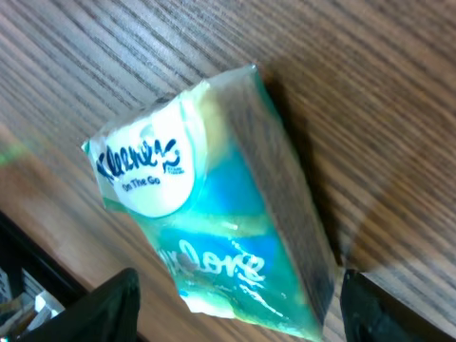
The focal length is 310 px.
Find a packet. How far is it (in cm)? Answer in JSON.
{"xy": [193, 160], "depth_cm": 6.2}
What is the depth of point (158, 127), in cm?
6.3
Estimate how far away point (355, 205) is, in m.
0.087
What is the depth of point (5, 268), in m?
0.225
